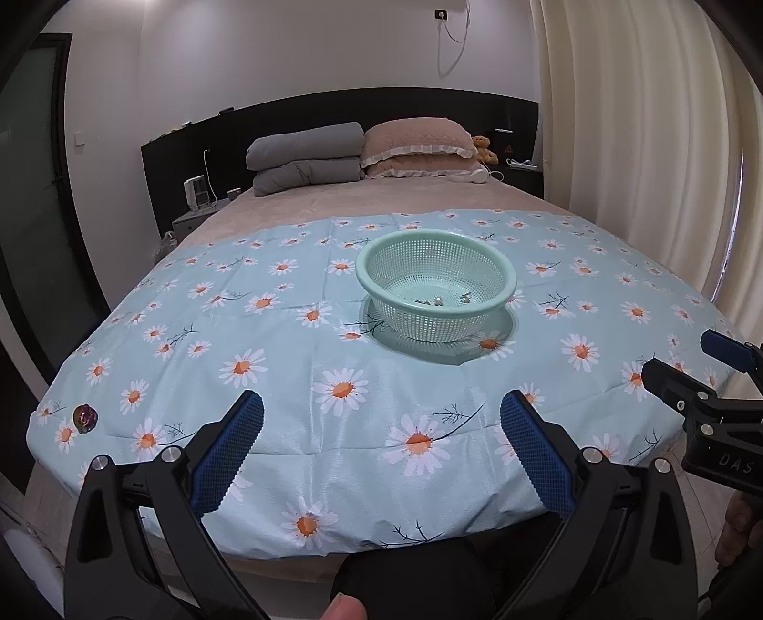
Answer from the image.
- width (the mint green basket) (m): 0.180
- the pink pillow at pixel [404, 136] observed depth (m): 1.414
- est. distance the pink pillow at pixel [404, 136] to the mint green basket at pixel [404, 270] (m): 1.302
- range to the mint green basket (m): 0.469
